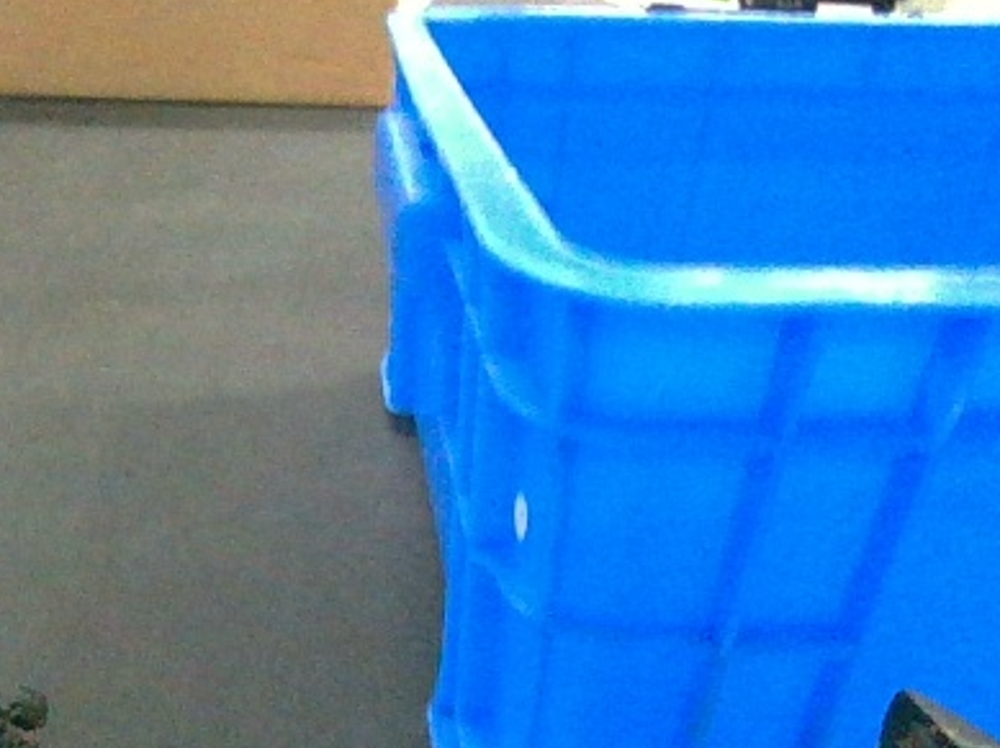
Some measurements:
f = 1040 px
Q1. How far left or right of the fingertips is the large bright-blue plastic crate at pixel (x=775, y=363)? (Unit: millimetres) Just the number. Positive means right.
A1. 62

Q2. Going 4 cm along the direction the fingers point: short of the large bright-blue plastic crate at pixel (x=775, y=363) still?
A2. yes

